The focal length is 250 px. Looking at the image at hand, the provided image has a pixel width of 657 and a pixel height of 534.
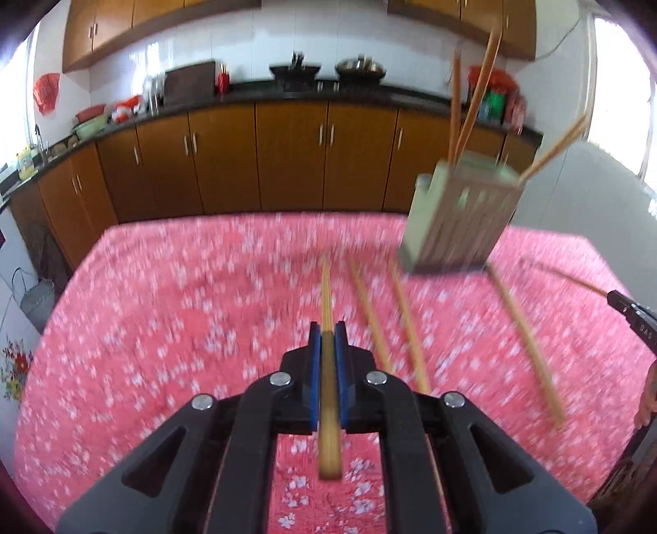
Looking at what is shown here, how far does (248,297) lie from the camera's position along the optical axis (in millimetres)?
259

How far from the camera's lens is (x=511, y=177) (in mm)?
240

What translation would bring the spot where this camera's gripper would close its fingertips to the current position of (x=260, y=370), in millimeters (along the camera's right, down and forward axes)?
(-57, 53, 67)

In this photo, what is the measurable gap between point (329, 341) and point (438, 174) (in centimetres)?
19.4

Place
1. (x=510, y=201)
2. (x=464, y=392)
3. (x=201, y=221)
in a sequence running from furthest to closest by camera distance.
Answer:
(x=201, y=221), (x=510, y=201), (x=464, y=392)

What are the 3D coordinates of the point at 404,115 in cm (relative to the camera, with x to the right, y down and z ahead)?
(42.3, -83.6, 115.5)

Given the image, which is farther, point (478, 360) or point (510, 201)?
point (510, 201)

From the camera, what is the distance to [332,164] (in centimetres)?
134.2

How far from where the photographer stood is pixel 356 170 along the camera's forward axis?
1377 mm

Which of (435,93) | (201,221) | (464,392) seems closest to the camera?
(464,392)

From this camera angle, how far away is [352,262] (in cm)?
31.0

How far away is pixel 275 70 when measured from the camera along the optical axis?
1108mm

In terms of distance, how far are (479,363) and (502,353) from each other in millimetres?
38

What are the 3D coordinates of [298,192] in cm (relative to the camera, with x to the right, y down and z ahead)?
(-16.7, -44.9, 144.5)

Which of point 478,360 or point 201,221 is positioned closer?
point 478,360

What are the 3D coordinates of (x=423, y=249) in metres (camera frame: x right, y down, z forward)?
(0.111, -0.021, 0.274)

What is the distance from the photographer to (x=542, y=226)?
1.327m

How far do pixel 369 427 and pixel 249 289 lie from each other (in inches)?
8.87

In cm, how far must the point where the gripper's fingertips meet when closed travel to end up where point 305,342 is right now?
10.0

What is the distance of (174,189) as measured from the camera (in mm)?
1320

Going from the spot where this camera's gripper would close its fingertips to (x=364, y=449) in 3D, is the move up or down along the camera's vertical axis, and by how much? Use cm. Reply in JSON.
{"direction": "down", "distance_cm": 10.2}

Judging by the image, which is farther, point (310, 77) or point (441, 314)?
point (310, 77)

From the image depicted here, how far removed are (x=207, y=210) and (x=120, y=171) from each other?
720mm

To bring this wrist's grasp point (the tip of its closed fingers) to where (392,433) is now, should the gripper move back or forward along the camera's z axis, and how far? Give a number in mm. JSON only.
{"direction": "back", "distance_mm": 77}

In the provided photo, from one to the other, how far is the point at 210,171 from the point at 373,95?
104.1 cm

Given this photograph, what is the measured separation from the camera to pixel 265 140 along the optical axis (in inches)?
47.54

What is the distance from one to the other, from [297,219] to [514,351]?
346mm
